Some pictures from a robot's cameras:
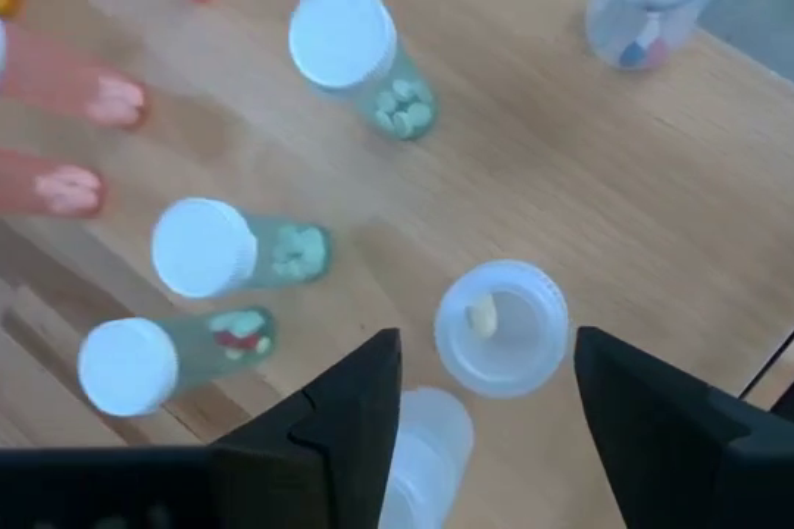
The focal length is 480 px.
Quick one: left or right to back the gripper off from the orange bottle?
right
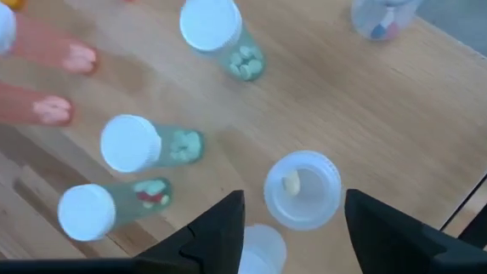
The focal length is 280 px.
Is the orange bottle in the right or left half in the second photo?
left
